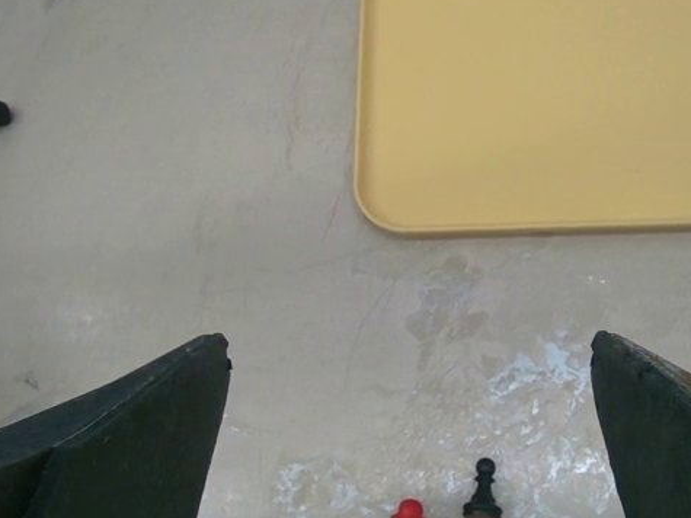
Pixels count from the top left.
I need to line up with the yellow tray at [594, 88]. How far sideways in millimeters? Tell me briefly.
Close to 126 millimeters right.
Would the yellow tray at [594, 88] remain out ahead of the end effector after it moves 170 millimeters forward?
yes
